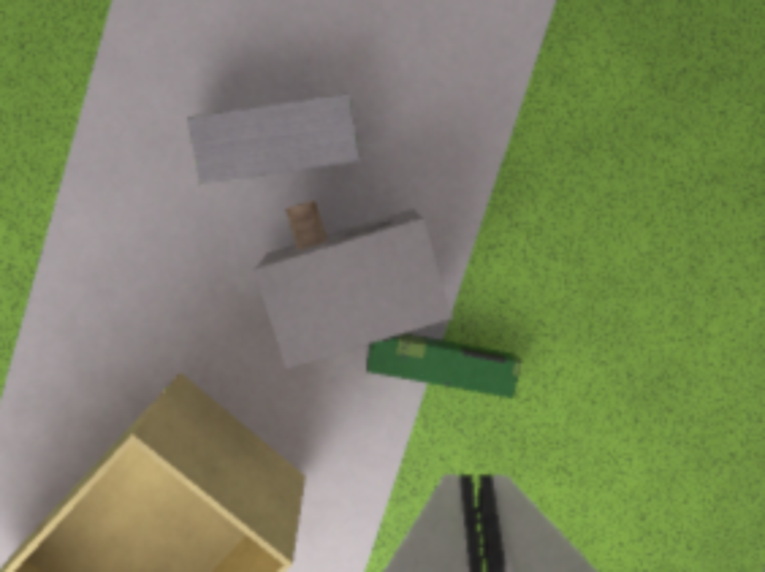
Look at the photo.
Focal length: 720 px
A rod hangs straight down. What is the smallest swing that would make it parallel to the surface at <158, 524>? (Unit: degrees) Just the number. 90
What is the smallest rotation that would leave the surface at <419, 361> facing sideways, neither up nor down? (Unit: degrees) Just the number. 90
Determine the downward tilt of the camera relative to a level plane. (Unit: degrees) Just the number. 79
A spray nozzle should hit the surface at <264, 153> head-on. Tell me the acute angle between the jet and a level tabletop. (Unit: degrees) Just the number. 90
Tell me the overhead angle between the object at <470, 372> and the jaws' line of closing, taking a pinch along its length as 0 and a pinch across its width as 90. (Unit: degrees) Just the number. 11
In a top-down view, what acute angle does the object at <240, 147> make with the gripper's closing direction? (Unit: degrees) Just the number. 10
